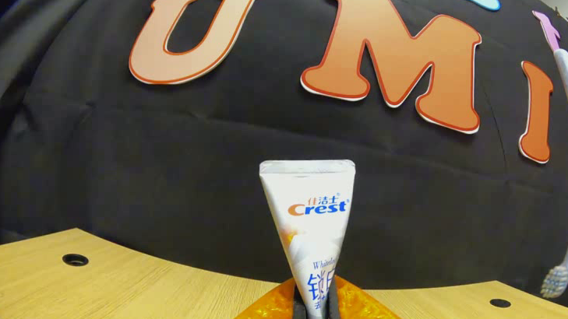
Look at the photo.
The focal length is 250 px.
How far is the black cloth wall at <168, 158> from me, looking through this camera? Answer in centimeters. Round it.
Looks like 46 cm.
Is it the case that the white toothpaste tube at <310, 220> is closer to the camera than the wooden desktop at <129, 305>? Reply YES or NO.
YES.
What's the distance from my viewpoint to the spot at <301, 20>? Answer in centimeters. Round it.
I'd say 43 cm.
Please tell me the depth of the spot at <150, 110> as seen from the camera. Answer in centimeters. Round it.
45 cm from the camera.
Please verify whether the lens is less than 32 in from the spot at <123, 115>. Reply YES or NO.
YES.
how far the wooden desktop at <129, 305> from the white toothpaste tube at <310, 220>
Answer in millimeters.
~413 mm
